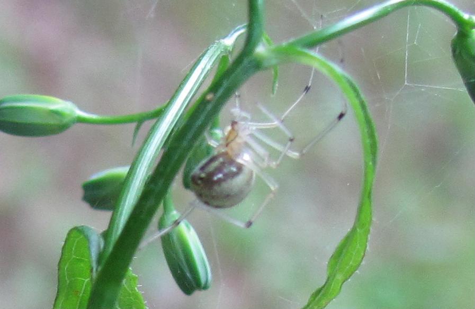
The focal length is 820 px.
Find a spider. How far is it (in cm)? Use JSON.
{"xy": [244, 163], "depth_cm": 5.1}
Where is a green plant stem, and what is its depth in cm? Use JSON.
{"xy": [161, 137], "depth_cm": 3.9}
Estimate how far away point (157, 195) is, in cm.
3.4
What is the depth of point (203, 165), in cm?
4.6
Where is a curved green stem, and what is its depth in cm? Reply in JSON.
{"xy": [119, 117], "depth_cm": 4.6}
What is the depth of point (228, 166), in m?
0.05
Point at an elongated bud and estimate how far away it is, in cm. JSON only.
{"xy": [184, 252], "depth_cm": 4.7}
